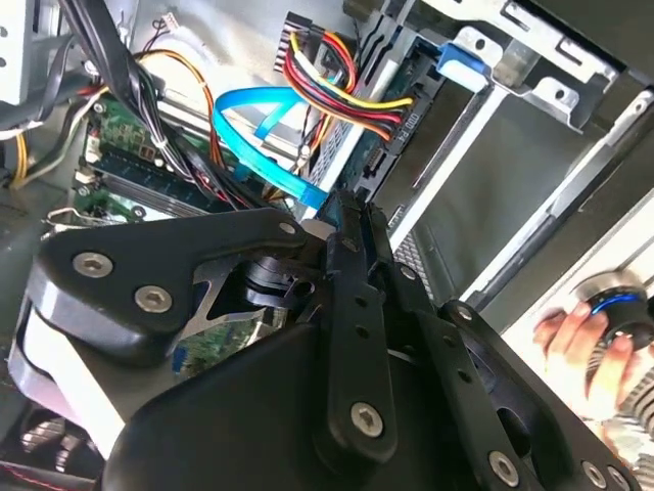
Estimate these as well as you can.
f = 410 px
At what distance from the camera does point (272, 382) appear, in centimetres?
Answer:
7.0 centimetres
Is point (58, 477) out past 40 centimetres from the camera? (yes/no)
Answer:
no
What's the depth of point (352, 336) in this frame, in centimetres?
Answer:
8.0 centimetres
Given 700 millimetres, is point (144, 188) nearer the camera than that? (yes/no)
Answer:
yes
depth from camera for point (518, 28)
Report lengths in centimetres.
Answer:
12.3 centimetres
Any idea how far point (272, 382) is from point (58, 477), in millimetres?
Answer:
321 millimetres
